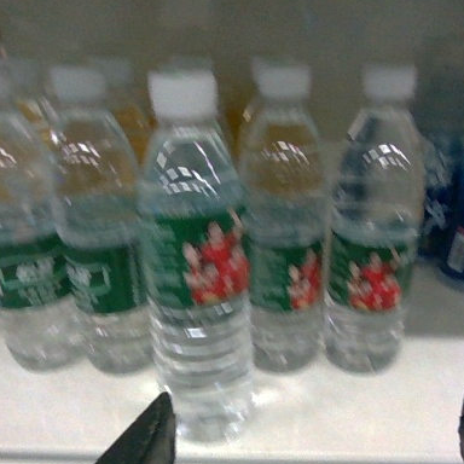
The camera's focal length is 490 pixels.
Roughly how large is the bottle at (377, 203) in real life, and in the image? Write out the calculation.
Real span ≈ 22.0 cm
Edge pixels: (361, 371), (391, 67)
Apparent span = sqrt((391 - 361)^2 + (371 - 67)^2) = 305 px
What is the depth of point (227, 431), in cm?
33.2
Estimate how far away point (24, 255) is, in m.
0.338
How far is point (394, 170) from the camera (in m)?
0.313
